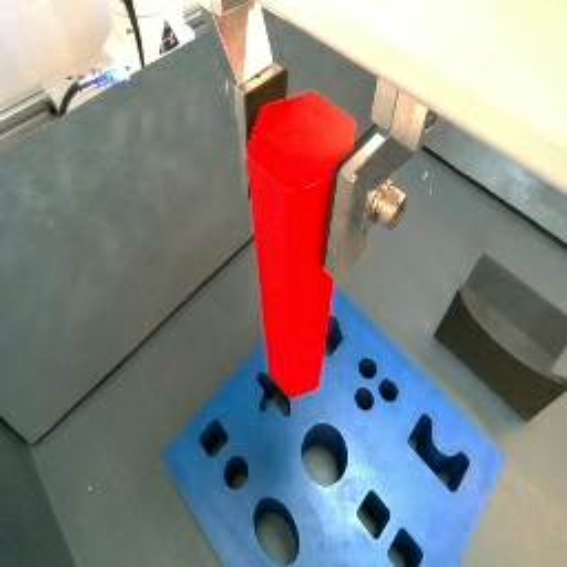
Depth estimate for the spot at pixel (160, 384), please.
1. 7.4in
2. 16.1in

2

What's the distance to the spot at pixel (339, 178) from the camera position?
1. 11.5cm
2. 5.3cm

1

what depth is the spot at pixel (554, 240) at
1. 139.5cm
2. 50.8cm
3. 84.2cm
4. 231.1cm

2

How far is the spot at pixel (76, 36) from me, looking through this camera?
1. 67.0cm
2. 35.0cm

1

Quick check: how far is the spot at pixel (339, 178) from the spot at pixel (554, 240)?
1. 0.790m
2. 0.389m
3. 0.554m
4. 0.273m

3

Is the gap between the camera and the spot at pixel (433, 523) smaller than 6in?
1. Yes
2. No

2

